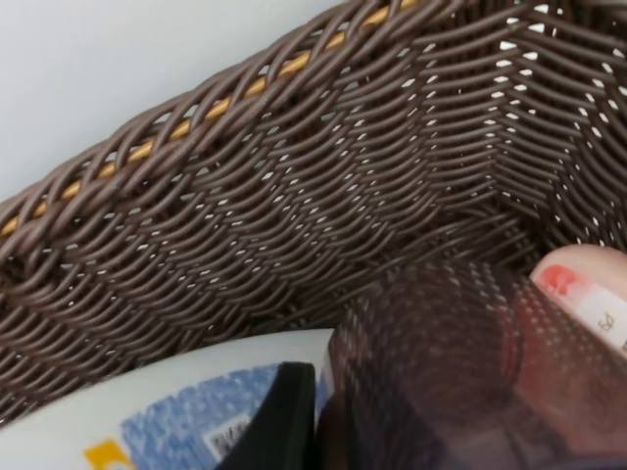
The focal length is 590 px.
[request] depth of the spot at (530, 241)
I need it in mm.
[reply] About 211 millimeters.
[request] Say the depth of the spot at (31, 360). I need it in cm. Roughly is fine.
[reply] About 20 centimeters.
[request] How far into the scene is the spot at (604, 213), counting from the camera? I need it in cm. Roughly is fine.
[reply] About 19 centimeters.
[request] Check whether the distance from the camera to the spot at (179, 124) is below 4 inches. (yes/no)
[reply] No.
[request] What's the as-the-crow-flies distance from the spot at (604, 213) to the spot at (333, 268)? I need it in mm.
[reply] About 91 millimeters.
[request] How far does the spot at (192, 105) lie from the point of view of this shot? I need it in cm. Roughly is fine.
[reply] About 15 centimeters.
